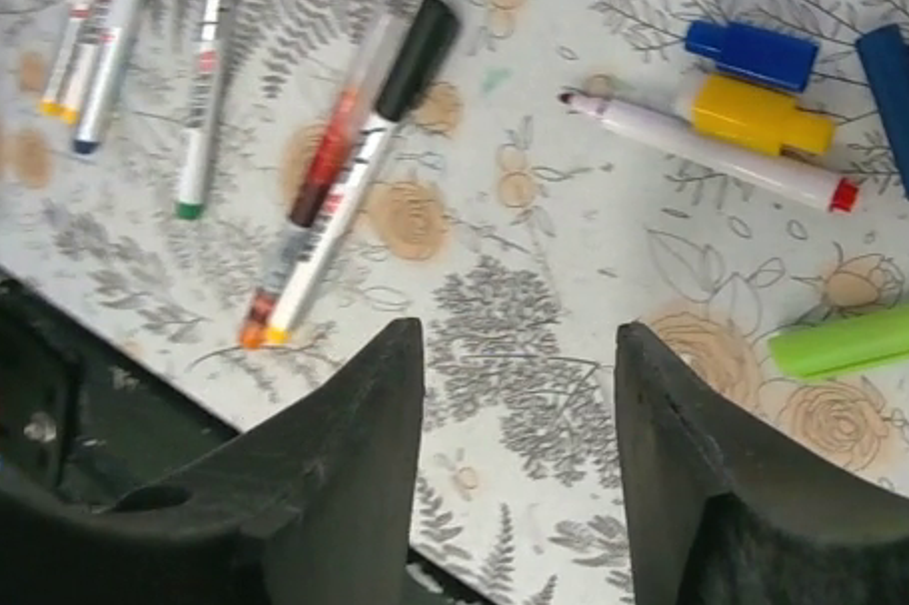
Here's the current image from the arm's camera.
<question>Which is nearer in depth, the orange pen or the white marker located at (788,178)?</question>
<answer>the white marker</answer>
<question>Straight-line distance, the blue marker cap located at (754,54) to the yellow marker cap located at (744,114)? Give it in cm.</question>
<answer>1.5 cm</answer>
